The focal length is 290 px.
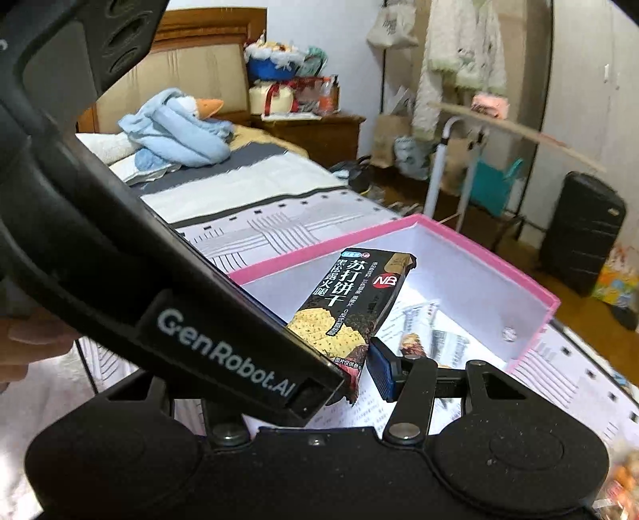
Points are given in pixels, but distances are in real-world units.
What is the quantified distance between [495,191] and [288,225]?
1.132 metres

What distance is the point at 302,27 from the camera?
3.454ft

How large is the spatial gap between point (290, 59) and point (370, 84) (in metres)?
0.688

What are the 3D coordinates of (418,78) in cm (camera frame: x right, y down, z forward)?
(59.3, -115.1, 135.8)

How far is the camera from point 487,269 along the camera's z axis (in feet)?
0.910

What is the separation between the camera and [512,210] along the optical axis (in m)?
1.207

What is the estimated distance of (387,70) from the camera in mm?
1412

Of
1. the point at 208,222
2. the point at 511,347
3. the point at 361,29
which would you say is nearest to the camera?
the point at 511,347

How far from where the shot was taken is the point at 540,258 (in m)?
1.143

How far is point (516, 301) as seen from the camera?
0.253 meters

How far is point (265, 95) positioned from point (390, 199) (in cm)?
81.2

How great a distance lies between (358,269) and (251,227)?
370mm

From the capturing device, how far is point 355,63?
1326 millimetres

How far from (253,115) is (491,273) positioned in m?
1.107

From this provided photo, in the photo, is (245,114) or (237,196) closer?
(237,196)

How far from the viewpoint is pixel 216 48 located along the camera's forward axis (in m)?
0.862

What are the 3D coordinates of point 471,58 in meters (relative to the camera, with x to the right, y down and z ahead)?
(0.677, -0.957, 0.896)

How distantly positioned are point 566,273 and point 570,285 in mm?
66

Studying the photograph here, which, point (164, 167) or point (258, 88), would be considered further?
point (258, 88)

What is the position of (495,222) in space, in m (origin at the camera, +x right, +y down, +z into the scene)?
(0.850, -0.268, 1.211)

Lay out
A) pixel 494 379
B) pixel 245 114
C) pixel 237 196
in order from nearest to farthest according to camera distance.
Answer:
pixel 494 379 → pixel 237 196 → pixel 245 114

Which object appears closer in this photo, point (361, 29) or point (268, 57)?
point (268, 57)

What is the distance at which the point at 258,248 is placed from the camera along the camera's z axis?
45.1cm
